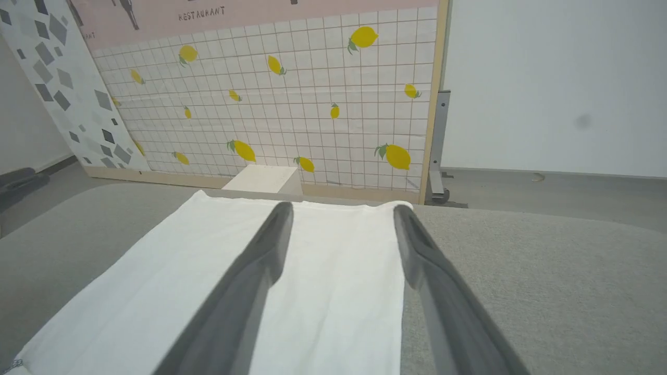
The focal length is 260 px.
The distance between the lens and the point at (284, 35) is 73.4 cm.
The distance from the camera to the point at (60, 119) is 119.6 cm.
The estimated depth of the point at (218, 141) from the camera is 101.7 cm.
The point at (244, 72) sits 82.7 cm from the camera.
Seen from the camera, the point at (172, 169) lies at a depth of 118.6 cm.
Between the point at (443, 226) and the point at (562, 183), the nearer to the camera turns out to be the point at (443, 226).
